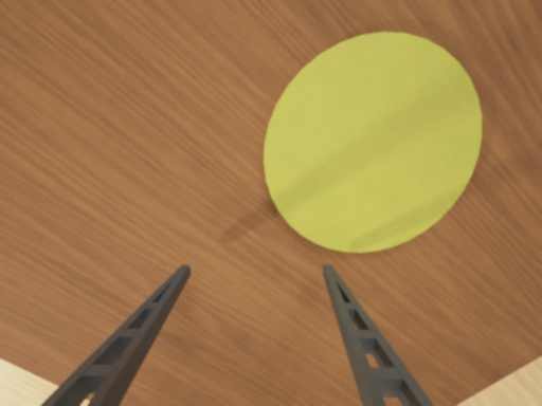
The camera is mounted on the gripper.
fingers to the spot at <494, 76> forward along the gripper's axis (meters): 0.014
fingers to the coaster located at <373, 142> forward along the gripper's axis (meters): 0.009
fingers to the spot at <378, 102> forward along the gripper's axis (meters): 0.009
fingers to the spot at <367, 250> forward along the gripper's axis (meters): 0.008
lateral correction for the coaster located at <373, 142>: right
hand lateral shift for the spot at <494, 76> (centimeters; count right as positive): 9.9
